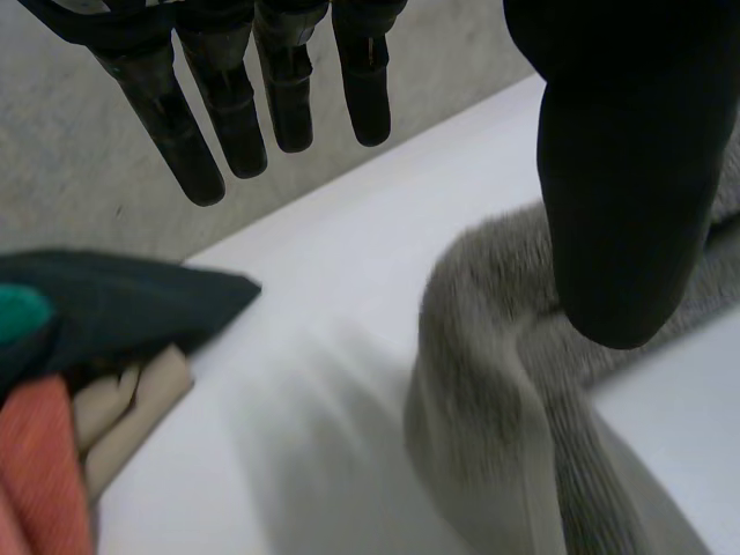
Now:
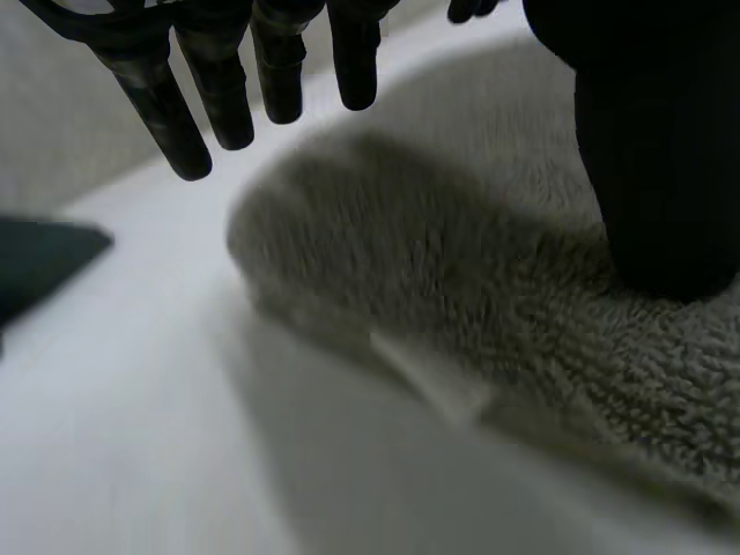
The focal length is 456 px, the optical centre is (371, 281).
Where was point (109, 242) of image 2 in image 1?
[259, 289]
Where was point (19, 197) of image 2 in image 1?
[152, 247]
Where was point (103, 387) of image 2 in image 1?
[305, 406]
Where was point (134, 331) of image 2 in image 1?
[315, 362]
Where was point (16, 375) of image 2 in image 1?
[216, 395]
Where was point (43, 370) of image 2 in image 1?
[240, 392]
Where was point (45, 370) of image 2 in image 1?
[242, 392]
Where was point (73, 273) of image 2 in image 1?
[235, 314]
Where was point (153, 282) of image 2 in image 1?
[315, 323]
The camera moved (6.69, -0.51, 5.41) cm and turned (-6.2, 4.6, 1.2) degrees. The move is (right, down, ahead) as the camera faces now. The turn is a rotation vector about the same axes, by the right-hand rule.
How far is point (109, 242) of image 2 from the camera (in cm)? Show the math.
Same point in image 1: (259, 289)
Lens distortion: small
Without the rotation = (259, 289) rotated by (6.2, -4.6, -1.2) degrees = (218, 242)
Parallax in x = 218 - 109 = 109 px
Pixels from centre = 218 - 371 = -153 px
Depth = (focal length * move right - pixels from centre * move ahead) / parallax = (456 * 6.69 - (-153) * 5.41) / 109 = (3050.64 - (-827.73)) / 109 = 3878.37 / 109 = 35.6 cm
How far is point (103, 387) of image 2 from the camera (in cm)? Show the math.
Same point in image 1: (305, 406)
Lens distortion: small
Without the rotation = (305, 406) rotated by (6.2, -4.6, -1.2) degrees = (271, 357)
Parallax in x = 271 - 103 = 168 px
Pixels from centre = 271 - 371 = -100 px
Depth = (focal length * move right - pixels from centre * move ahead) / parallax = (456 * 6.69 - (-100) * 5.41) / 168 = (3050.64 - (-541)) / 168 = 3591.64 / 168 = 21.4 cm
